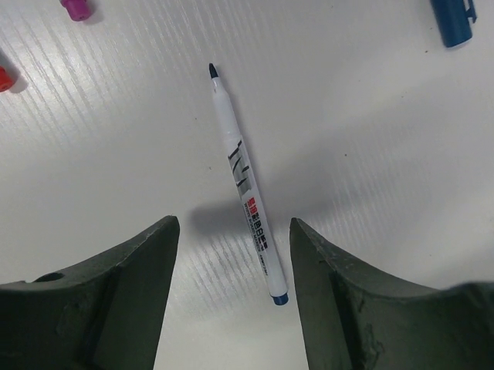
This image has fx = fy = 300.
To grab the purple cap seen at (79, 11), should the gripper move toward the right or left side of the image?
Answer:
left
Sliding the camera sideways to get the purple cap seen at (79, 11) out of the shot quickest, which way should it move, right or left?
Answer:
right
